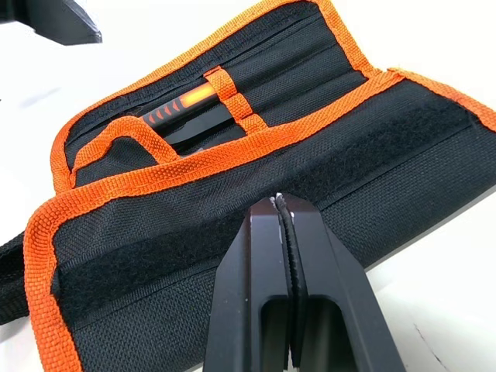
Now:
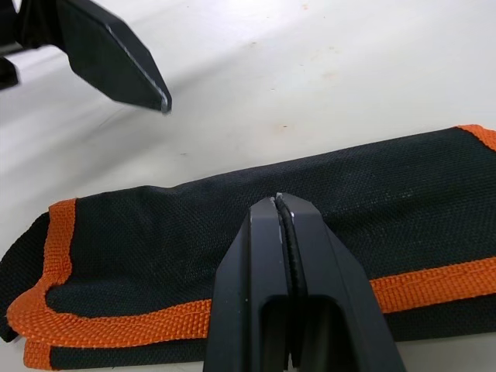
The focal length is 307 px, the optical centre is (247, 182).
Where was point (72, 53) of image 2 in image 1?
moved
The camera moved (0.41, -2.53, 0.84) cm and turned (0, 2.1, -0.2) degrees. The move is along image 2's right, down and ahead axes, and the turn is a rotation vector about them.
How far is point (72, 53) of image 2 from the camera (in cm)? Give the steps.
In image 1: it moved, so can't triangulate
Depth by eye ≈ 11.8 cm
